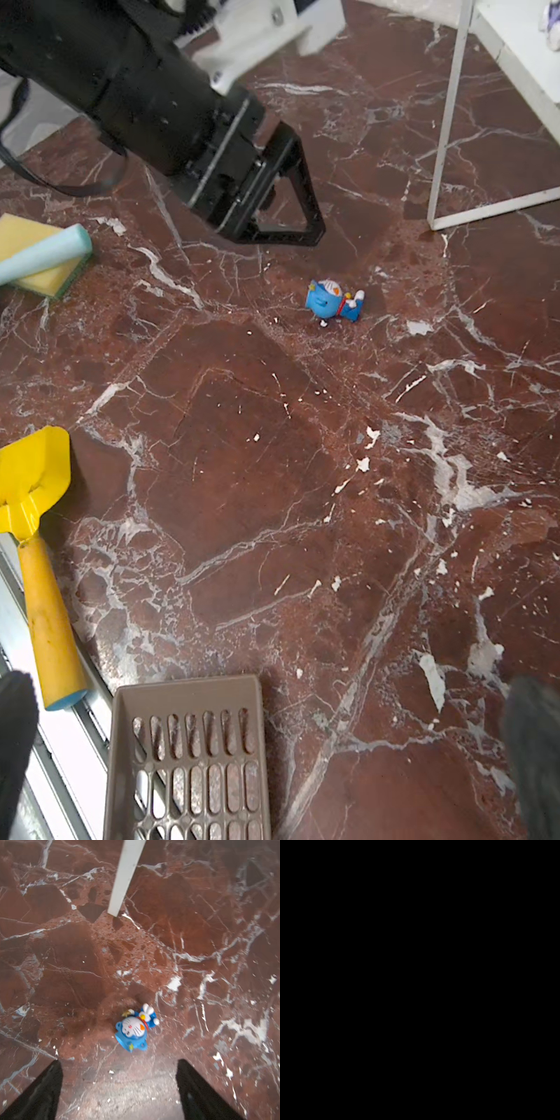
**Looking down from my wrist, is the blue-and-white toy at <135, 1027> off to my left? Yes or no?**
No

**how far do I still have to push forward to be even with the blue-and-white toy at <135, 1027>
Report lengths in centimeters. Reply in plain English.**
Counting only the direction the gripper points, the blue-and-white toy at <135, 1027> is ahead of the jaw tips by 5 cm.

